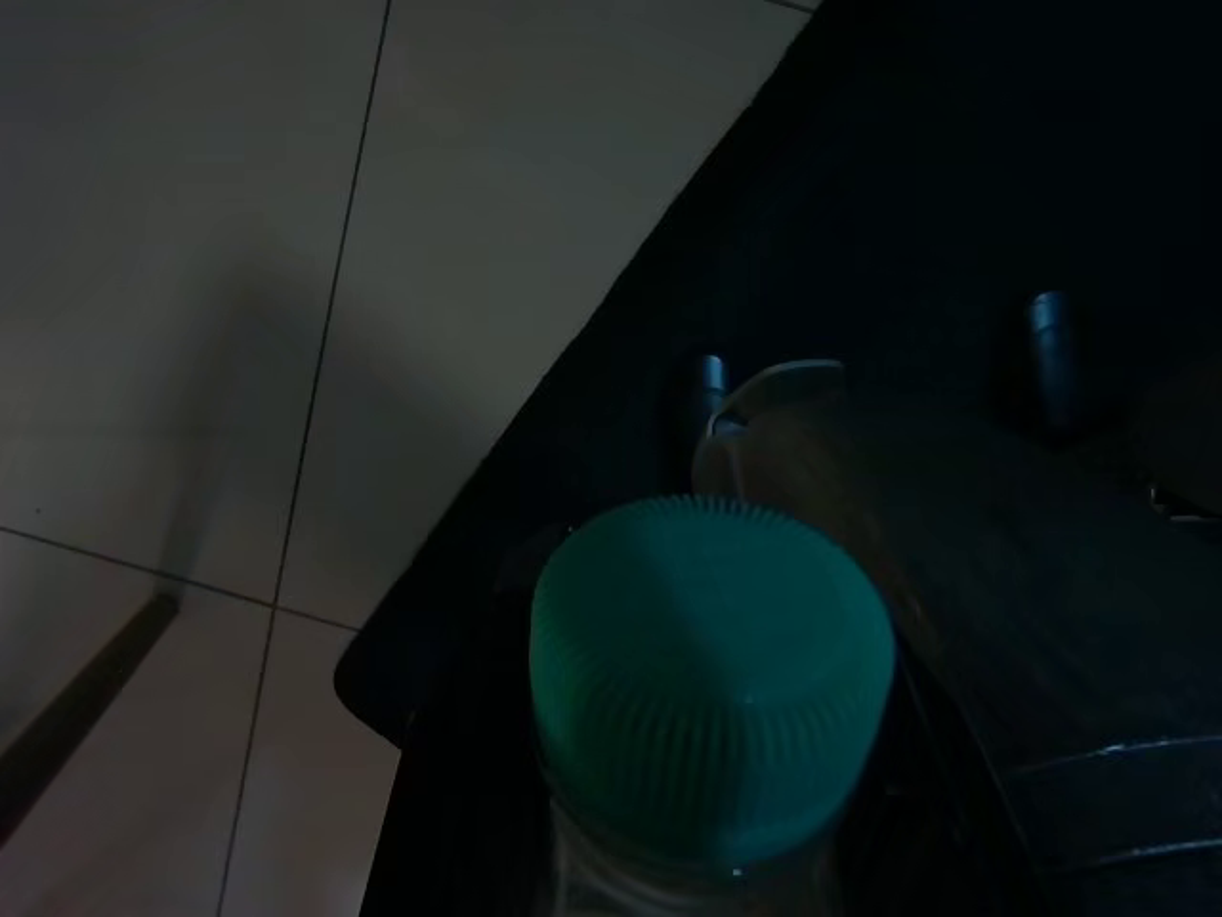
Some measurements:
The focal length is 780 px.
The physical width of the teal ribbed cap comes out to 30 mm.
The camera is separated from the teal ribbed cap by 62 mm.
